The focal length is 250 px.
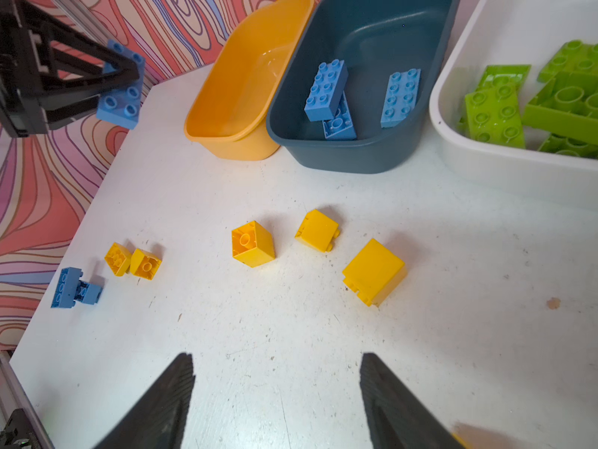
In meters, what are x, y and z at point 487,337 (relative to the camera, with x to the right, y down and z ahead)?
(0.131, 0.074, 0.193)

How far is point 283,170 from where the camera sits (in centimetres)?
33.8

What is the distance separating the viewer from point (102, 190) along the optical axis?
1.862ft

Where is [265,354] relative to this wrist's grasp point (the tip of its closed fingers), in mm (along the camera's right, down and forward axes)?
(-23, 72, 158)

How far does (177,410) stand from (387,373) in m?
0.067

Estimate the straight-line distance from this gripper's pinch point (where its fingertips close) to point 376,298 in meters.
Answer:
0.137

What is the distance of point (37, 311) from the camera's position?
1.593 feet

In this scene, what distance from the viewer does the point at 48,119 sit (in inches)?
7.40

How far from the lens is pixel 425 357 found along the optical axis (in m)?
0.202

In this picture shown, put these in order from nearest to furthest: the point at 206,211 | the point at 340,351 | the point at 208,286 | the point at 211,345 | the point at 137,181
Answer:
the point at 340,351
the point at 211,345
the point at 208,286
the point at 206,211
the point at 137,181

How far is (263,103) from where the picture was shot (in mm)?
410

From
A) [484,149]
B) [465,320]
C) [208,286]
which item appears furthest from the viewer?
[208,286]

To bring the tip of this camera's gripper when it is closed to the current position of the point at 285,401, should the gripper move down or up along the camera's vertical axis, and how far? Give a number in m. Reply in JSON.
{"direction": "down", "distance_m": 0.099}

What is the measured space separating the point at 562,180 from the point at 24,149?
2.795 feet

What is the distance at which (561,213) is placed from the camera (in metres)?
0.205

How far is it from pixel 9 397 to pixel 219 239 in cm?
51.4

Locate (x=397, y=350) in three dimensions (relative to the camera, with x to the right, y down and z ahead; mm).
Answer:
(77, 94, 210)

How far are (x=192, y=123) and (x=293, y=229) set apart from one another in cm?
23.6

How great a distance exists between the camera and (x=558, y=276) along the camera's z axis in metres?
0.192

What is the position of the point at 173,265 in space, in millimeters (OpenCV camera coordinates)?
(-188, 58, 358)

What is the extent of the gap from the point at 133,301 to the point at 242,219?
21.8 centimetres

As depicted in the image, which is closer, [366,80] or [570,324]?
[570,324]

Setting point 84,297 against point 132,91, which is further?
point 84,297

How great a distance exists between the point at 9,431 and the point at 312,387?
0.523m

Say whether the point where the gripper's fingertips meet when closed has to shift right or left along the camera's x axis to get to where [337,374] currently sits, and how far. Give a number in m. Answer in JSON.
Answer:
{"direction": "right", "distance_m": 0.043}

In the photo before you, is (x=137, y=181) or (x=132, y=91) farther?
(x=137, y=181)

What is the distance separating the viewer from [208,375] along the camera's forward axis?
0.268m
